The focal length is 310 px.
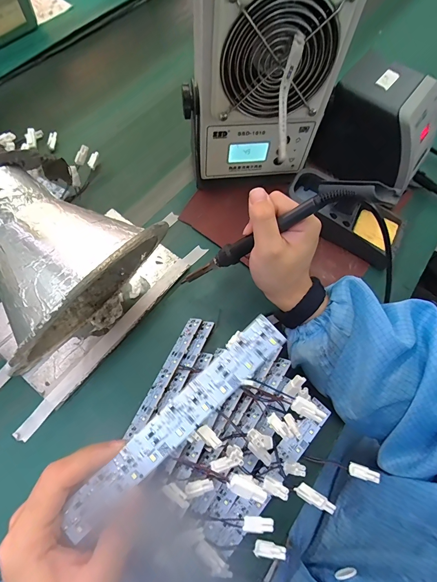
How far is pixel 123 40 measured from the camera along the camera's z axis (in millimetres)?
667

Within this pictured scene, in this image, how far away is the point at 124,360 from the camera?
0.351m

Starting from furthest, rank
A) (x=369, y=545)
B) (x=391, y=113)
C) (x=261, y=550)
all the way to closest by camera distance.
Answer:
(x=391, y=113) → (x=369, y=545) → (x=261, y=550)

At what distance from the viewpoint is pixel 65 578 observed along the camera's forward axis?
0.182m

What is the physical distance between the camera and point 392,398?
30.8 centimetres

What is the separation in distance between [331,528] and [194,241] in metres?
0.399

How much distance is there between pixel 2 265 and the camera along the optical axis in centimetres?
22.3

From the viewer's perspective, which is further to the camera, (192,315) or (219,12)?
(192,315)

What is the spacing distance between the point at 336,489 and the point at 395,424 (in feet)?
0.502

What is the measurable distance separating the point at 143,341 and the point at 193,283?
3.71 inches

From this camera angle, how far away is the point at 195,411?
209mm

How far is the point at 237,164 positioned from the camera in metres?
0.431

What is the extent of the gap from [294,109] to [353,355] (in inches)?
11.47

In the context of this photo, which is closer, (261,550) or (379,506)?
(261,550)

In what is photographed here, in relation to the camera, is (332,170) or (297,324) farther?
(332,170)

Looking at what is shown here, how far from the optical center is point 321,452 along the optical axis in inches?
12.95

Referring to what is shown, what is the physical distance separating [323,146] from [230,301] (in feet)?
0.940

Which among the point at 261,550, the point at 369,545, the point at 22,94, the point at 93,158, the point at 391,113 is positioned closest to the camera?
the point at 261,550

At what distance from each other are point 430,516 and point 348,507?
4.28 inches

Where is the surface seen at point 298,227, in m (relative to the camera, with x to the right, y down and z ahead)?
(0.073, -0.059, 0.283)

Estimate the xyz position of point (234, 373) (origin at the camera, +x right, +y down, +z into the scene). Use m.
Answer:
(0.011, 0.057, 0.213)

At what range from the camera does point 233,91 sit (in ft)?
1.074

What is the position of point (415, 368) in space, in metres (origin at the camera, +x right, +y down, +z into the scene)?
(0.205, 0.081, 0.320)
